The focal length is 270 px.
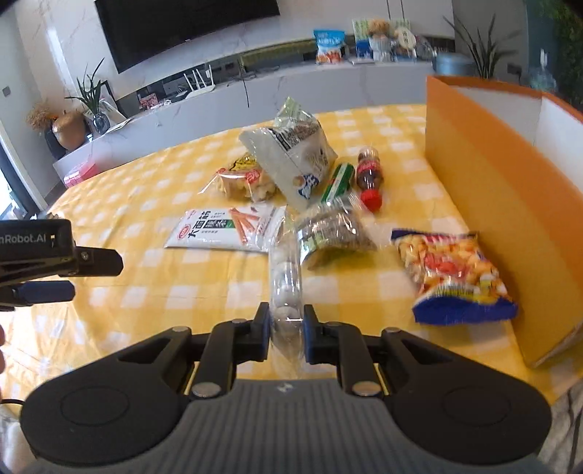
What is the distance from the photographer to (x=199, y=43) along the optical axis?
55.47 inches

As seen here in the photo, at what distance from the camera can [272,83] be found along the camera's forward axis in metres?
1.409

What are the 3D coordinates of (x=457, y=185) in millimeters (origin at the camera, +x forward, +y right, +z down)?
(239, 175, -62)

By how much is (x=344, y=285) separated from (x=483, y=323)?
11.8 cm

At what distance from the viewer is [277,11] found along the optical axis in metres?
1.188

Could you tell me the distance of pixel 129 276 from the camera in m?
0.277

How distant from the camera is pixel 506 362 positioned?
134 mm

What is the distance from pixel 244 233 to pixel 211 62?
1.807m

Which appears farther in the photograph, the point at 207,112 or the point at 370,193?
the point at 207,112

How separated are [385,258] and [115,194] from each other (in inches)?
19.14

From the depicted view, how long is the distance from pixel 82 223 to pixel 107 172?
0.752ft

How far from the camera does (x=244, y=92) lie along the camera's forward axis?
1.451 metres

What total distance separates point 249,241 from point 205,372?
202mm

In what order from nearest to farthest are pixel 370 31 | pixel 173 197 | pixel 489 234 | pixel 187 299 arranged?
pixel 489 234 → pixel 187 299 → pixel 173 197 → pixel 370 31

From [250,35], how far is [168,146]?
949mm

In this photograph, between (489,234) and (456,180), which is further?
(456,180)

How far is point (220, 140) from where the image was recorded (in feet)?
1.621

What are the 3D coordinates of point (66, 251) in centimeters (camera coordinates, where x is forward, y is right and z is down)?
(10.1, -10.7, 0.3)

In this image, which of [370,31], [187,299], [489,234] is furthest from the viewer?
[370,31]

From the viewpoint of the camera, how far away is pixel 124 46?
50.19 inches

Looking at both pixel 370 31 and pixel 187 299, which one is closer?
pixel 187 299

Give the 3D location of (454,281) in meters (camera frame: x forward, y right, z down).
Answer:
(0.151, 0.107, 0.023)

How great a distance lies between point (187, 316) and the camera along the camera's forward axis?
0.225 metres
